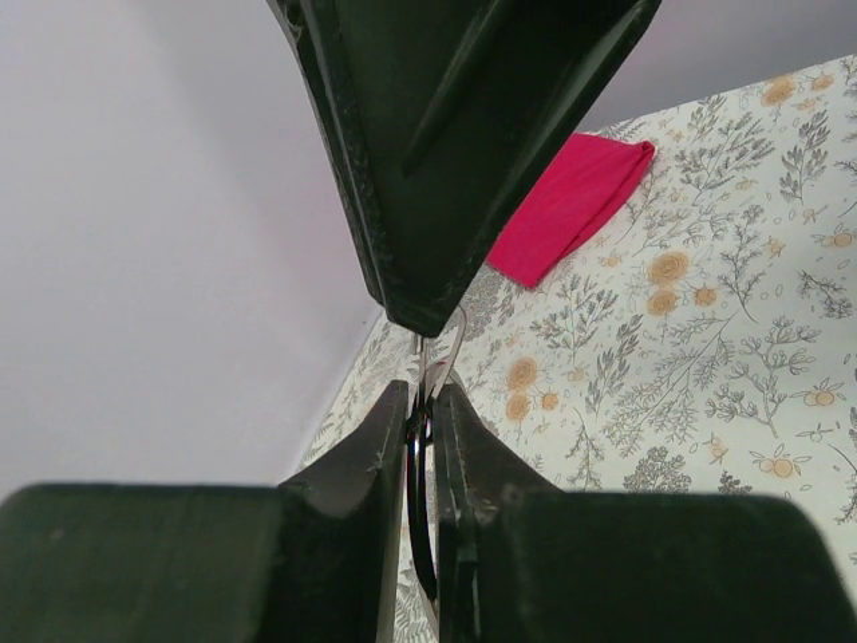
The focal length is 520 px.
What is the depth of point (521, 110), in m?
0.103
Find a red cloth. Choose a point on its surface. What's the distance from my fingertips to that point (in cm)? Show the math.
Where the fingertips would meet: at (418, 393), depth ≈ 14.9 cm
Red cloth: at (593, 174), depth ≈ 64.2 cm
Ahead = object depth - fingertip depth = 64.2 - 14.9 = 49.3 cm
Right of the fingertips ≈ 20.4 cm
Down from the fingertips ≈ -20.9 cm
Total distance = sqrt(ahead^2 + right^2 + down^2) = sqrt(49.3^2 + 20.4^2 + (-20.9)^2) = 57.3 cm
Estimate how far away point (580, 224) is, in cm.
61.3
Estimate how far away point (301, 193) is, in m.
0.790
